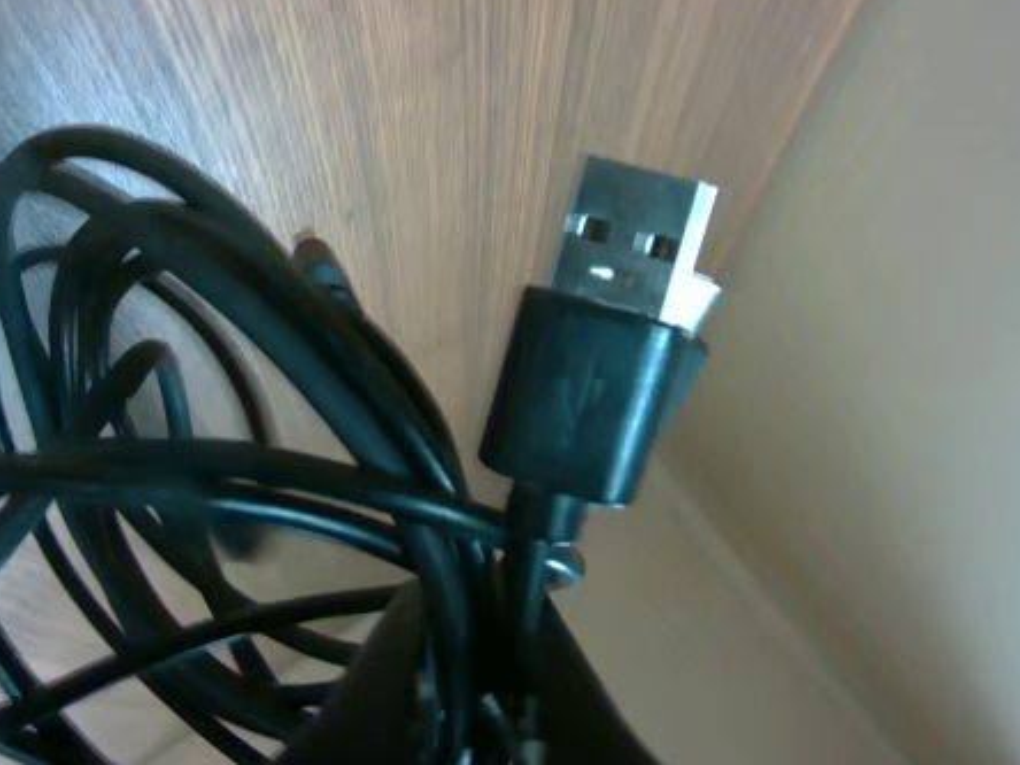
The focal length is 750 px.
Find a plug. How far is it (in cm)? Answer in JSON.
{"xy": [607, 352], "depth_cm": 8.2}
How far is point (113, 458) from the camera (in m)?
0.100
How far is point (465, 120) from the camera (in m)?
0.309
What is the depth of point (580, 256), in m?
0.085
